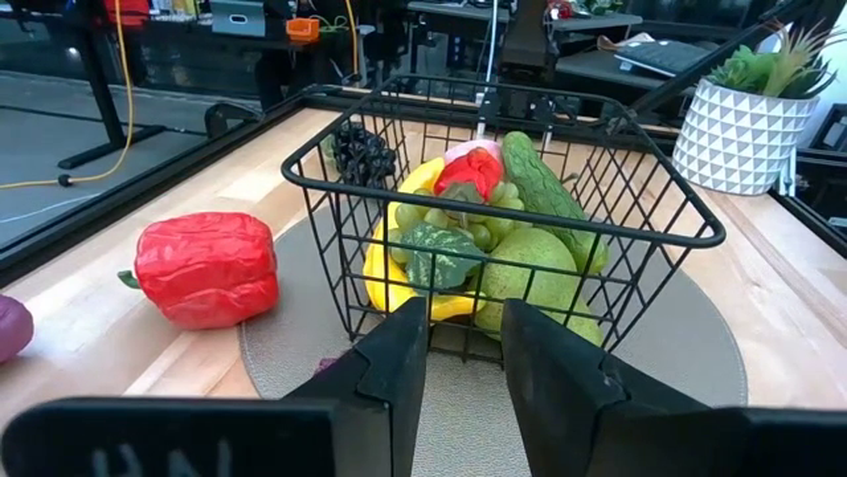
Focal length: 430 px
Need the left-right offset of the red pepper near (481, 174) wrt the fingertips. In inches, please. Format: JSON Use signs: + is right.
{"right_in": 1.2}
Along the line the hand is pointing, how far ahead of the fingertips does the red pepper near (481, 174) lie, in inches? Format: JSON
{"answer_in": 9.2}
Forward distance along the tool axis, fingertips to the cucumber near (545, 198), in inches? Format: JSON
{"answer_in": 8.7}
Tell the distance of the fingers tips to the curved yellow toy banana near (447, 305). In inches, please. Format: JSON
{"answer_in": 6.3}
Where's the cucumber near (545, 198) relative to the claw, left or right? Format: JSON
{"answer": "right"}
